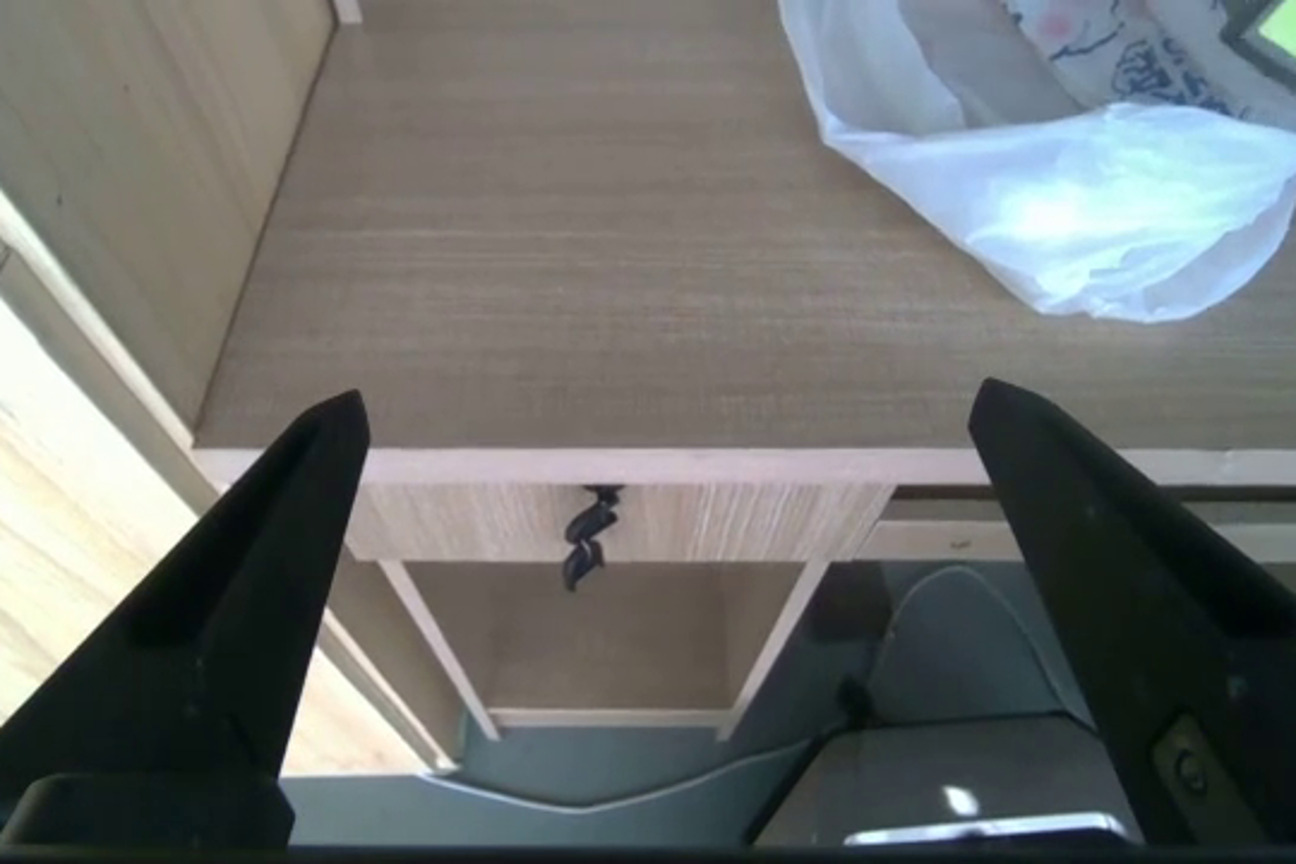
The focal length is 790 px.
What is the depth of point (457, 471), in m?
0.318
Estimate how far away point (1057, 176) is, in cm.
30.7
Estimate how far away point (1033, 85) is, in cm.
43.6
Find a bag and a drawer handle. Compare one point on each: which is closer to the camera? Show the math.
Bag: at (1117, 205), depth: about 30.9 cm
Drawer handle: at (589, 524), depth: about 34.4 cm
Comparison: 30.9 < 34.4
Answer: bag
